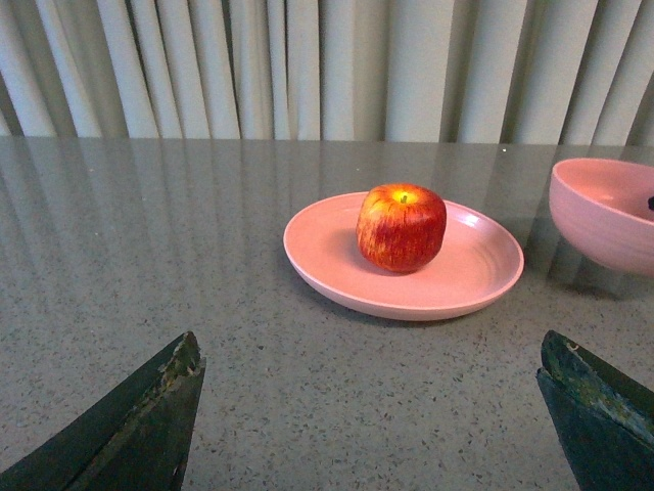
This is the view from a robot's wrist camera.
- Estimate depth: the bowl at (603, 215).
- I'd estimate 0.273 meters.
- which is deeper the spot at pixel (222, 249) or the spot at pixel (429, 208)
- The spot at pixel (222, 249), by depth.
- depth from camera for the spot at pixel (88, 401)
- I'd estimate 0.226 meters.
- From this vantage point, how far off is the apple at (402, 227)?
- Approximately 0.298 meters.
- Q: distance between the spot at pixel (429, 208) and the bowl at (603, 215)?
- Roughly 0.115 meters.
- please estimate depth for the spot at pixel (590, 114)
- It's about 0.691 meters away.
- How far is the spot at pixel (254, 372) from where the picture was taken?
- It's 0.246 meters away.
